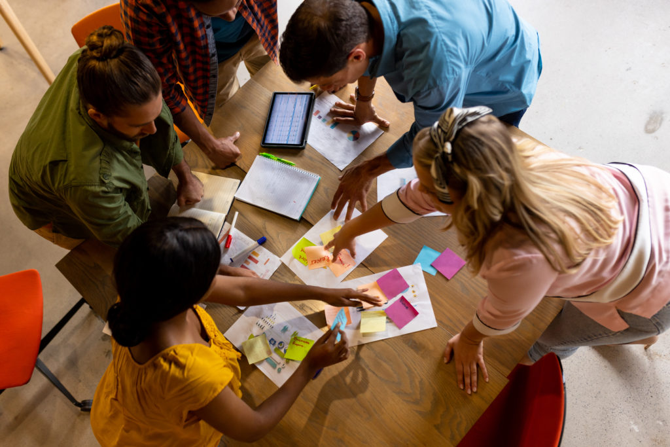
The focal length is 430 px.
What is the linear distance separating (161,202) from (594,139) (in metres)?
2.57

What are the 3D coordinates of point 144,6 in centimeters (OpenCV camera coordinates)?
(-64, -73, 145)

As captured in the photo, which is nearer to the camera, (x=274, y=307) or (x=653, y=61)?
(x=274, y=307)

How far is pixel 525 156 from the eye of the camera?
980 millimetres

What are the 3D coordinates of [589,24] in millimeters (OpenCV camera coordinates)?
(1819, -1420, 3066)

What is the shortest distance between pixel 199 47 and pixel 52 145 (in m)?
0.67

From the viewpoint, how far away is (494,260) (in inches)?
38.8

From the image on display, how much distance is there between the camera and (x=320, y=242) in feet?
4.99

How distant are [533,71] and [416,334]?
976 mm

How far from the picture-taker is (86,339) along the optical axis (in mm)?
2279

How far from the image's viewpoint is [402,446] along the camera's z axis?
120cm

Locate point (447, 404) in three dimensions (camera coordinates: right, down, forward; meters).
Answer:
(0.33, 0.52, 1.24)

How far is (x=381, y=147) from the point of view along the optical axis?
1.69 meters

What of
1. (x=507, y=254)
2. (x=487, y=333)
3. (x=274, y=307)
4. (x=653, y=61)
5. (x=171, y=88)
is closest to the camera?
(x=507, y=254)

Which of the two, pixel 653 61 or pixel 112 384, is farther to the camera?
pixel 653 61

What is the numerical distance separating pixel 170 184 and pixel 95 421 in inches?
33.7

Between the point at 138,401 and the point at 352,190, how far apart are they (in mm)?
904

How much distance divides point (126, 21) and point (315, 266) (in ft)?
3.50

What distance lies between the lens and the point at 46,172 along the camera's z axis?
128 cm

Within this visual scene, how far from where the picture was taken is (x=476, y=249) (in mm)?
968

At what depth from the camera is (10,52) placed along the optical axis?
10.8 feet

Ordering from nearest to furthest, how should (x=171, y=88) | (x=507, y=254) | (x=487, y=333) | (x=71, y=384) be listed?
(x=507, y=254) → (x=487, y=333) → (x=171, y=88) → (x=71, y=384)

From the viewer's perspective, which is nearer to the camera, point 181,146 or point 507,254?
point 507,254
